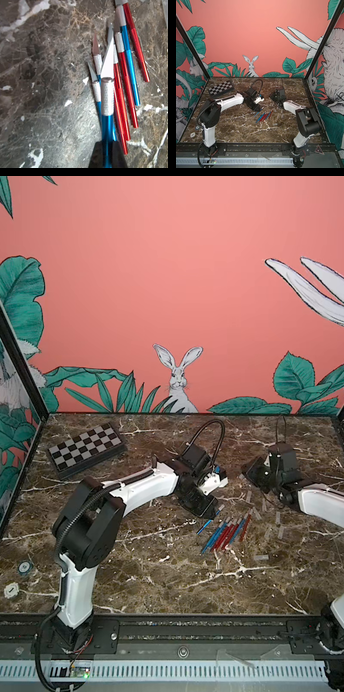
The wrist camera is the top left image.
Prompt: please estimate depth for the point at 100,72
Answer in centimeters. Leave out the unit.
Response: 14.6

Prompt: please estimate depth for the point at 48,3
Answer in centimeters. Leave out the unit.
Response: 12.8

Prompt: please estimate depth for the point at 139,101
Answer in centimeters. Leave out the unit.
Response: 16.7

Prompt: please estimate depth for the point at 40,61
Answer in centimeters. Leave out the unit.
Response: 13.4

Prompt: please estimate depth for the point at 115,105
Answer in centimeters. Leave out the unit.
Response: 15.8

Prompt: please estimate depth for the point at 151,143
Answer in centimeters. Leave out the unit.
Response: 19.4

